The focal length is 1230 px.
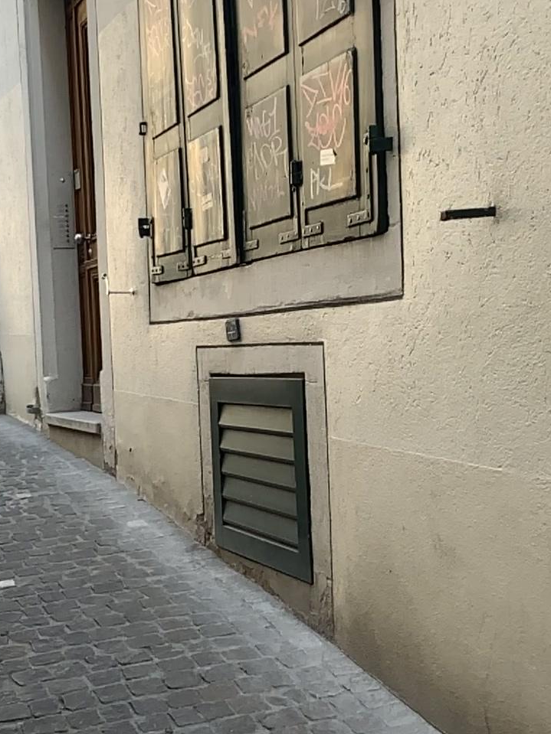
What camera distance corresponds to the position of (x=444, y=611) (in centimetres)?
297

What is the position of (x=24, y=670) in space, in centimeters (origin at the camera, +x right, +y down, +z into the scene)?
(-70, 85, 342)

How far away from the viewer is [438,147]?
2846 mm

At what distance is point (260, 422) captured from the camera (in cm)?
403

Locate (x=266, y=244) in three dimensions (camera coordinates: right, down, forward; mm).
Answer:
(-29, -386, 3873)

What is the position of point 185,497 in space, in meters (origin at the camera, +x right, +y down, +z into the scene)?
(-0.35, 0.51, 4.79)

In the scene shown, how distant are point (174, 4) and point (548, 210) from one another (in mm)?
2371

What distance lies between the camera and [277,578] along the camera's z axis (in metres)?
3.94

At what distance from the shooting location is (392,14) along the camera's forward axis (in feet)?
9.89

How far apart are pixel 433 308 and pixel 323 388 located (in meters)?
0.71

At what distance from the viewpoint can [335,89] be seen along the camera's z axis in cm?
335

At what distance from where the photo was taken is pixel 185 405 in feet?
15.5

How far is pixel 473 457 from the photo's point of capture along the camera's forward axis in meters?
2.79

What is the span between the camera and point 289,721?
3.06 m
